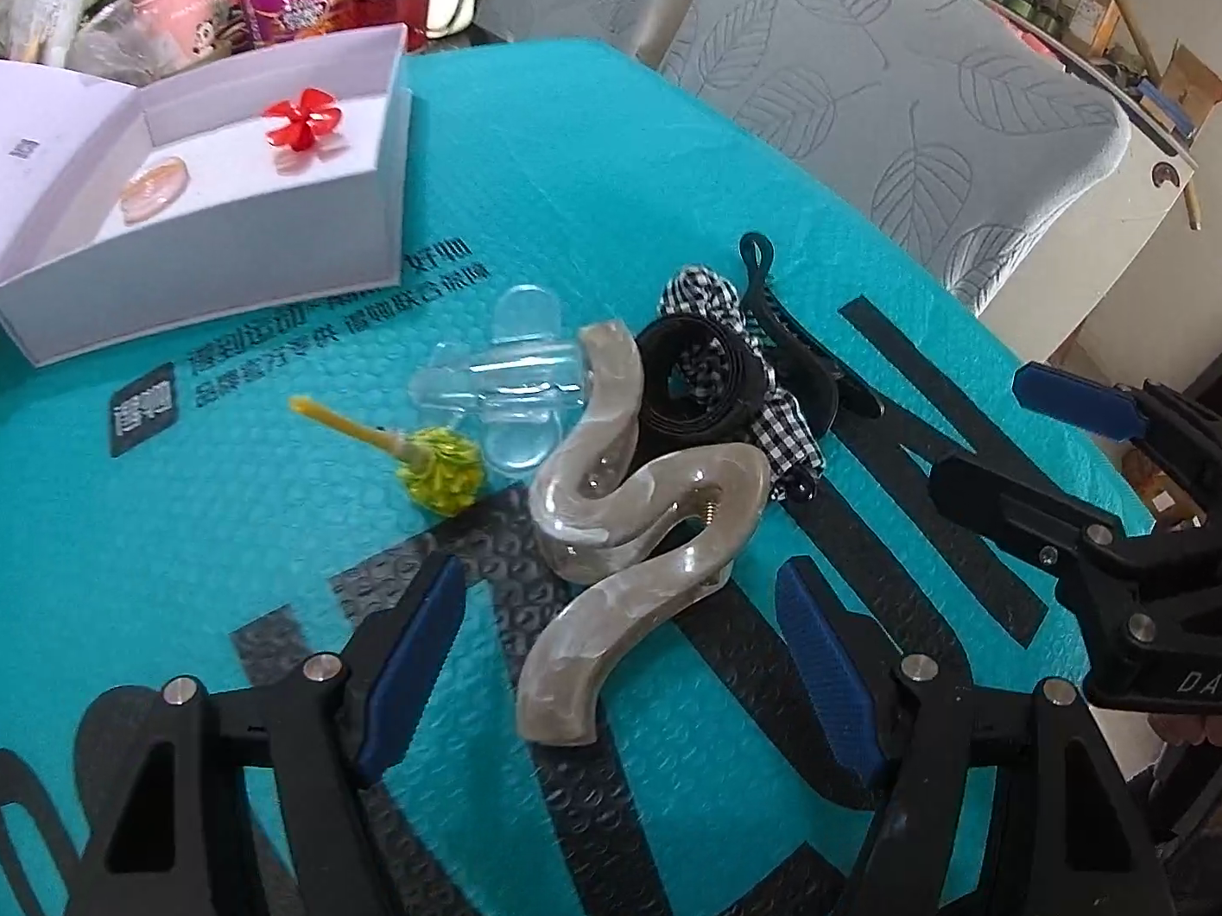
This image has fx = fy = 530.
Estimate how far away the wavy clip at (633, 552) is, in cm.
13.5
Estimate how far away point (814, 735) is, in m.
0.135
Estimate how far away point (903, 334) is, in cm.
24.1
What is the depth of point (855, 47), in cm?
36.2
